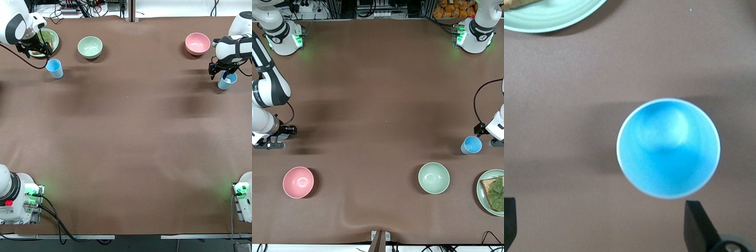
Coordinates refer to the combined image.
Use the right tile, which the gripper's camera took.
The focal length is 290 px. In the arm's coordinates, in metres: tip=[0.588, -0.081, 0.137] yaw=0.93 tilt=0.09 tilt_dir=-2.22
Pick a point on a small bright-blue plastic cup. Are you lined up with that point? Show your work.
Small bright-blue plastic cup: at (668, 147)
Going straight down, the gripper lands at: (621, 154)
Error right in the picture ≈ 0.050 m
Error up in the picture ≈ 0.008 m
Picture right, in the arm's axes = (cos(yaw), sin(yaw)) = (cos(0.93), sin(0.93)) = (0.598, 0.802)
Picture up, in the arm's axes = (-sin(yaw), cos(yaw)) = (-0.802, 0.598)
Move = error right * picture right + error up * picture up = 0.050 * (0.598, 0.802) + 0.008 * (-0.802, 0.598) = (0.023, 0.045) m
Goal = tip + move = (0.588, -0.081) + (0.023, 0.045) = (0.611, -0.036) m
Distance to move = sqrt(0.023^2 + 0.045^2) = 0.051 m
Lined up (within 0.02 m)? 0.051 >= 0.02, so no
